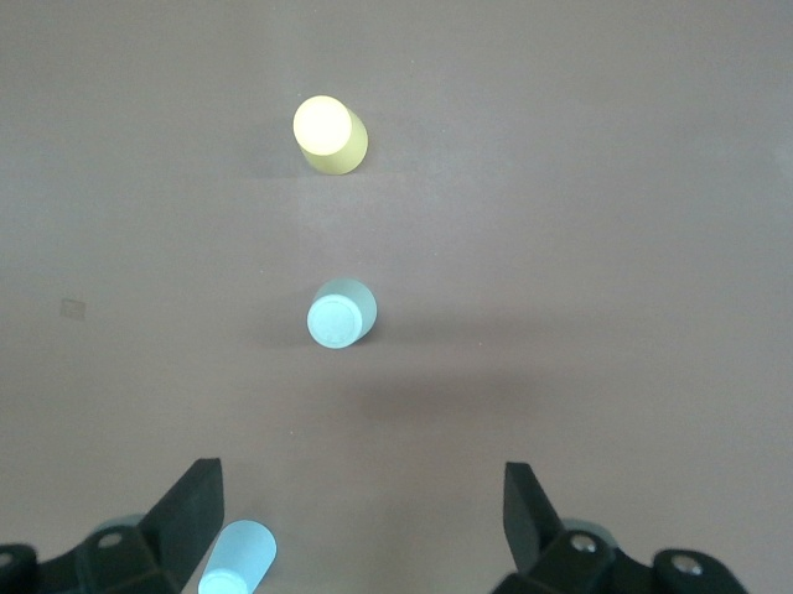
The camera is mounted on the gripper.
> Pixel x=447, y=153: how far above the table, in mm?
0
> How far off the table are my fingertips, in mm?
407
